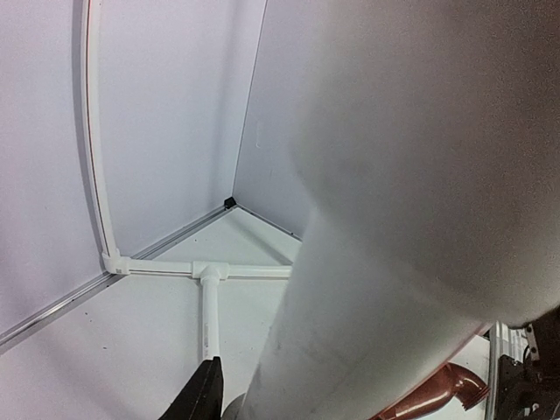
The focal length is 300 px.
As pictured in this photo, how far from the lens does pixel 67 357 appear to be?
326mm

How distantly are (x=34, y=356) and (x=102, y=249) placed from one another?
0.237m

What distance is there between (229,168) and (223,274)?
32.6 centimetres

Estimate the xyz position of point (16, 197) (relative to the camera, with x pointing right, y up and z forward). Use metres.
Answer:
(-0.359, 0.010, 0.310)

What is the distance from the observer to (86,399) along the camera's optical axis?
289mm

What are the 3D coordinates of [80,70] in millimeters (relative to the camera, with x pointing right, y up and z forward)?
(-261, 182, 320)

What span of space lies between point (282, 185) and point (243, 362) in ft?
1.433

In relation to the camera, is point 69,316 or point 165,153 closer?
point 69,316

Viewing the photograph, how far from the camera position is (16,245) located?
0.330m

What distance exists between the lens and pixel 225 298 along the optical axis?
0.486m

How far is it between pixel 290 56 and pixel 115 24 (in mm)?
369

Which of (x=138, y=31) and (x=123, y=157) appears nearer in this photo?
(x=138, y=31)

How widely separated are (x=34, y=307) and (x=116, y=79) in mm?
400

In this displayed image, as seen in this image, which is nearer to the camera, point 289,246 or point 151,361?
point 151,361

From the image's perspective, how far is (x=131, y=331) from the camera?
395mm

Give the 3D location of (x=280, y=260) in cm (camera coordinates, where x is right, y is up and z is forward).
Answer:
(1.6, -11.1, 58.7)

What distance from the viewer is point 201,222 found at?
65.0cm

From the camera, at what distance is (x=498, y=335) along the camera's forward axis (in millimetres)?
476

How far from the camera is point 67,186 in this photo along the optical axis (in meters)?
0.384

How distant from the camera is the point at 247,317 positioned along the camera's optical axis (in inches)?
18.31

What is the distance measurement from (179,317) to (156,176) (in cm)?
27.2
